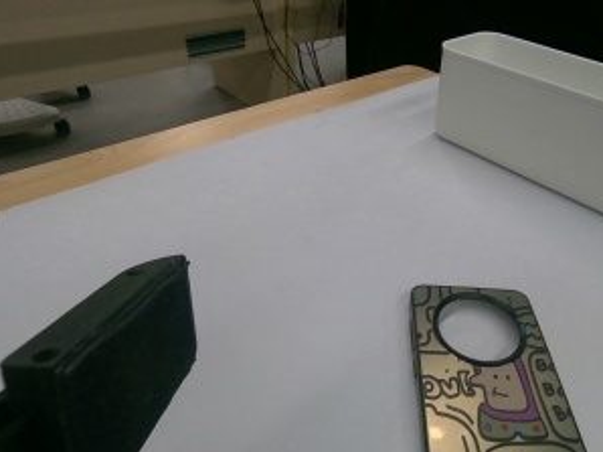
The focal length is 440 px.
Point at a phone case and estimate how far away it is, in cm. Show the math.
Position in the image: (494, 398)
Endpoints: (422, 396), (559, 379)
Size in the image = sqrt((559 - 422)**2 + (396 - 379)**2) = 138 px
Real size ~ 7.7 cm
Depth = focal length * real size / size in the image = 440 * 7.7 / 138 = 24.6 cm
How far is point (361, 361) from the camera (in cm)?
25.5
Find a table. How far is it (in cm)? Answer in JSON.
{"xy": [294, 232], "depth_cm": 34.2}
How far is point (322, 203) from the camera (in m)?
0.37
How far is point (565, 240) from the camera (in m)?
0.35
